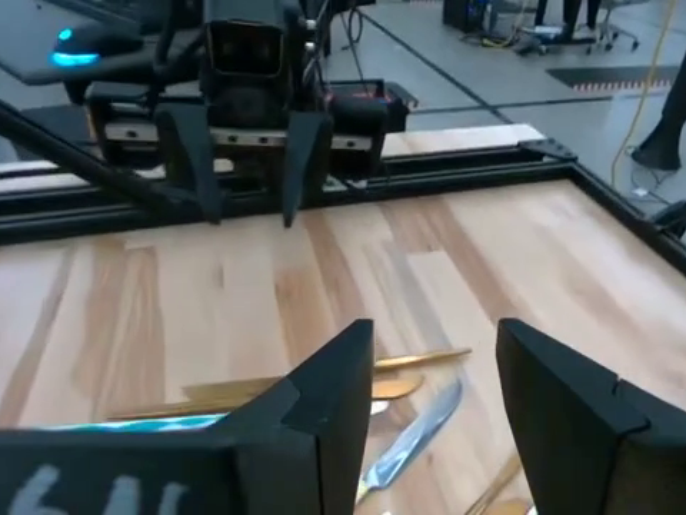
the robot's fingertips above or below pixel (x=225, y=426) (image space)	above
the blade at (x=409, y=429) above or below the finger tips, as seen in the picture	below
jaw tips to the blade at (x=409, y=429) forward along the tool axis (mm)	164
